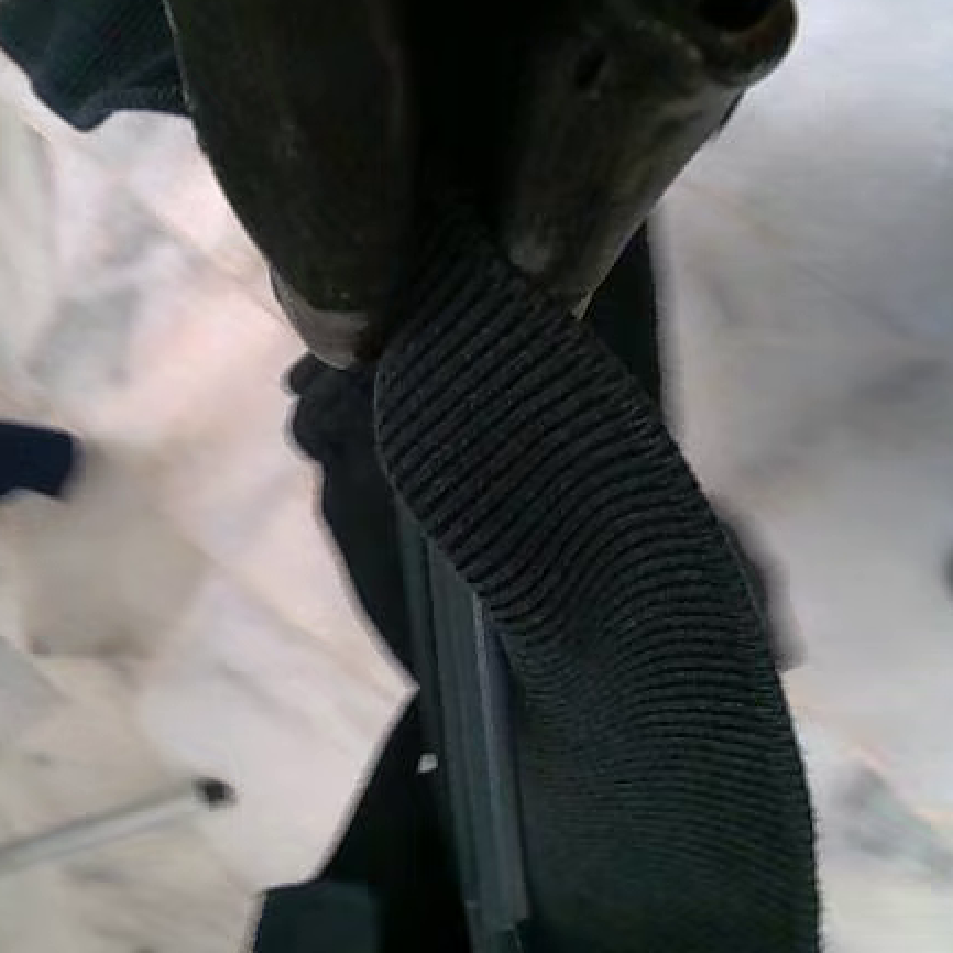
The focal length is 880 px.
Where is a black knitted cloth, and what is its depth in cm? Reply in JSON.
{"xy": [531, 456], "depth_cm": 7.5}
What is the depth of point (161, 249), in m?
0.942
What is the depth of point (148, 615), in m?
1.032
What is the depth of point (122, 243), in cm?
96.3
